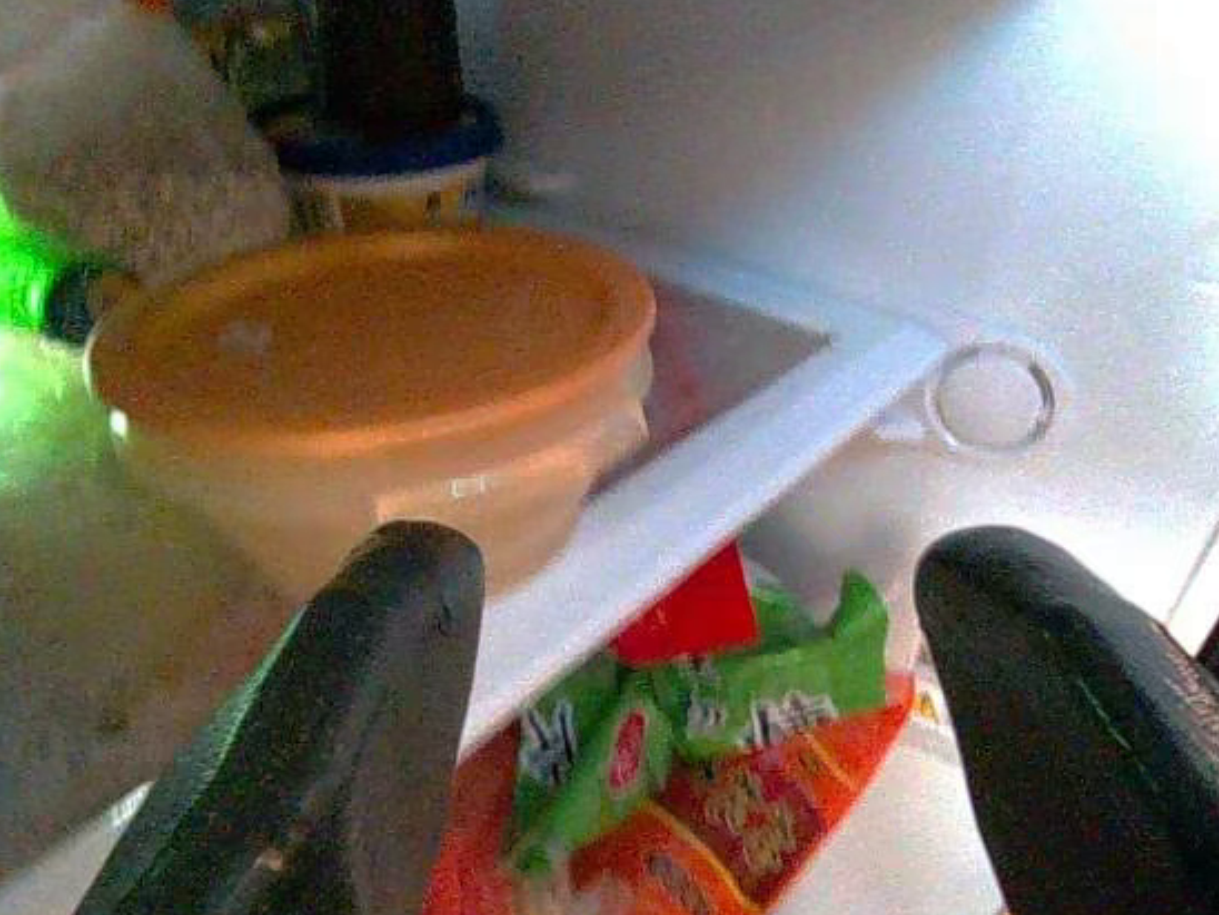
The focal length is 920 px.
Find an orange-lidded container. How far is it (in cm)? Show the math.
Pixel: (446, 424)
Opposite edges: (116, 422), (638, 404)
Size in the image = √((638 - 116)² + (422 - 404)²) = 522 px
Actual size ≈ 10.9 cm
Distance = focal length × actual size / size in the image = 920 × 10.9 / 522 = 19.2 cm
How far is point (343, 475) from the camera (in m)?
0.17
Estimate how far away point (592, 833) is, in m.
0.36
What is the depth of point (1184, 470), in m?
0.33
